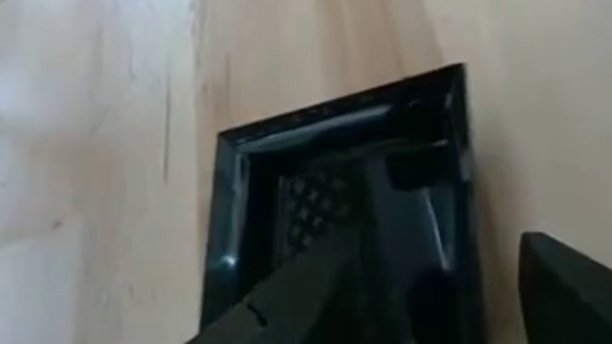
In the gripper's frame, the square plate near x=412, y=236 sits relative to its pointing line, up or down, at 3 millimeters up.
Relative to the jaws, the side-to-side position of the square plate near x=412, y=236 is 6 millimeters to the left.
